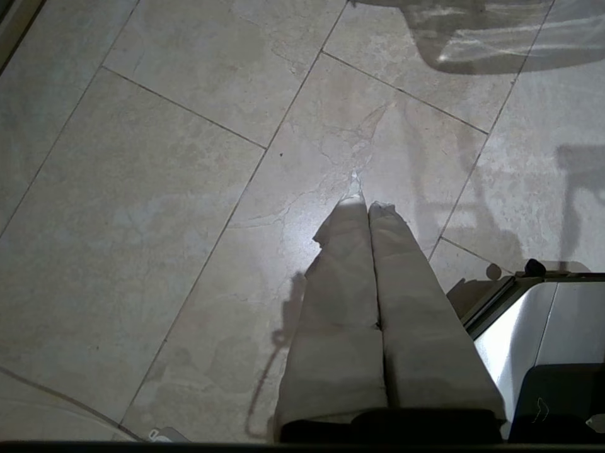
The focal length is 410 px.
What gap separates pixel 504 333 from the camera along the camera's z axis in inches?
17.10

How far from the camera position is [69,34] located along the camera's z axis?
76.6 centimetres

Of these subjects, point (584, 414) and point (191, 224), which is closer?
point (584, 414)

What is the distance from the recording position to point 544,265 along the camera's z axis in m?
0.685

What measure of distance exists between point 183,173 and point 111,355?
0.336 metres

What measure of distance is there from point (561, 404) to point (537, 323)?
0.093 meters

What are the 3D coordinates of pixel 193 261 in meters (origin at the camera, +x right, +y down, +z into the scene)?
(-0.188, 0.060, 0.719)

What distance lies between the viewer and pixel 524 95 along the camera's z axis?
0.714 metres

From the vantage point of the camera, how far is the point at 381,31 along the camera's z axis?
0.741m

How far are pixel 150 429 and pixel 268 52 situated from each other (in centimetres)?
68.8

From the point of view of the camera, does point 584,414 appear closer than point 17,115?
Yes

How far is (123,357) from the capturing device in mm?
714

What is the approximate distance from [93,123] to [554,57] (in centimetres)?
83.8

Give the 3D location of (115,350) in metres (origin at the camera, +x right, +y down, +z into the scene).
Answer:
(-0.318, 0.213, 0.716)

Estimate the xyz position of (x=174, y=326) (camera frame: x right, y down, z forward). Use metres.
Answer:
(-0.217, 0.172, 0.712)

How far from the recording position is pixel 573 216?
68.9 centimetres

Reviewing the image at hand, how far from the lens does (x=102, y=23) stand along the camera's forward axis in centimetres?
76.6

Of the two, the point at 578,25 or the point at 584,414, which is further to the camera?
the point at 578,25

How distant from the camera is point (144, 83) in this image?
29.63 inches

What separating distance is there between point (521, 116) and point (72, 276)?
2.751 ft

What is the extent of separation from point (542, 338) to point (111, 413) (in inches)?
26.64
